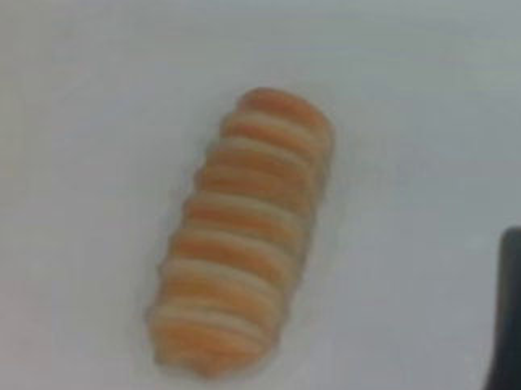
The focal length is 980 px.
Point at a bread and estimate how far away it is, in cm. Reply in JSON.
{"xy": [229, 269], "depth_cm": 44.6}
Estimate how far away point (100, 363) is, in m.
0.462
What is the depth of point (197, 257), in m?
0.454
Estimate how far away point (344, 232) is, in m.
0.505
